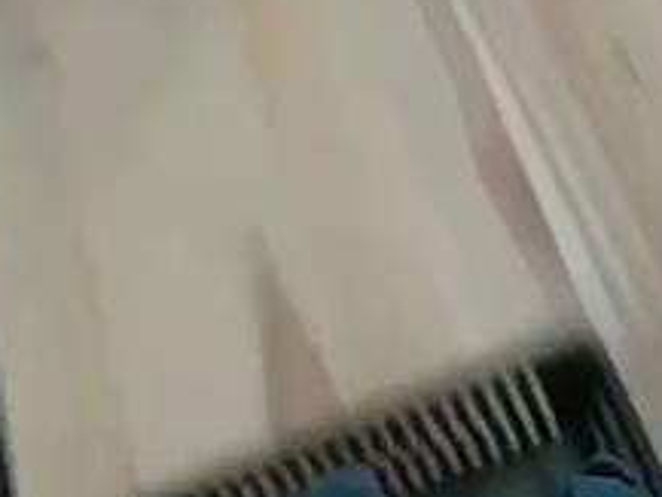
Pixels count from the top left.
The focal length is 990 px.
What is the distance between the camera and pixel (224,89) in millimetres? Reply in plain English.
Pixel (224,89) sits about 436 mm away.
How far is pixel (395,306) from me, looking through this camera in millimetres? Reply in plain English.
The depth is 355 mm.
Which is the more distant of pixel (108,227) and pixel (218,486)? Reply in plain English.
pixel (108,227)
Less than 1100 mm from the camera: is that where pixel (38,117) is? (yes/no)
yes
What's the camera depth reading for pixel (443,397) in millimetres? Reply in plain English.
Maybe 337 mm.
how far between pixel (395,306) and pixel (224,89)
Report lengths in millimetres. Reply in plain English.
They're about 138 mm apart.
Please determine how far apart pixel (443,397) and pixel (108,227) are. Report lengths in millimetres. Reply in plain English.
Looks like 170 mm.
